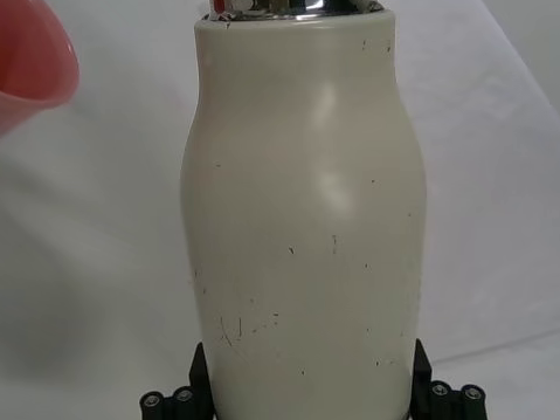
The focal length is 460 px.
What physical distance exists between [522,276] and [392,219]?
42.2cm

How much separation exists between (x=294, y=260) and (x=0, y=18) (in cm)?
14.8

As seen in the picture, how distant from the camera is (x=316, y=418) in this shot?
5.20 inches

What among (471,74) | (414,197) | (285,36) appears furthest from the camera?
(471,74)

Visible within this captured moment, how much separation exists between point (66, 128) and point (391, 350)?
0.787 ft

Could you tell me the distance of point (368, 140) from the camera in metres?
0.107

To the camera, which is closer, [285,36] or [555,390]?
[285,36]

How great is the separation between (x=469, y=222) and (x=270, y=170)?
1.449 ft

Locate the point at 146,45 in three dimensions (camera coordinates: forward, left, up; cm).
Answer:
(43.3, 12.5, 15.5)

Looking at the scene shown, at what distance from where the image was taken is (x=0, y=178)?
225mm

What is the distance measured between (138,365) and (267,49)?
199 mm

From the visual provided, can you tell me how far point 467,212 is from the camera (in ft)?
1.631

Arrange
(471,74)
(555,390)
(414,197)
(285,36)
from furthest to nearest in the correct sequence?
(471,74), (555,390), (414,197), (285,36)

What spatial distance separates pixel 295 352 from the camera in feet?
0.405

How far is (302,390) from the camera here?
0.128 meters

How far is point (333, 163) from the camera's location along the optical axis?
4.13 inches

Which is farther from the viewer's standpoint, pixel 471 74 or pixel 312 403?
pixel 471 74

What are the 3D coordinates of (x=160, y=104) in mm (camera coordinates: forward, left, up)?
(400, 103, 91)

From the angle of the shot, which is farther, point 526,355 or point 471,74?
point 471,74

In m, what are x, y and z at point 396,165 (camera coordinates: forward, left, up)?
(0.113, -0.029, 0.011)

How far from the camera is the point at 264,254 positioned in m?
0.112

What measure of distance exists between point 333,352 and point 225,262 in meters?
0.038

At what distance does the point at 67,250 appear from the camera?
0.240 meters
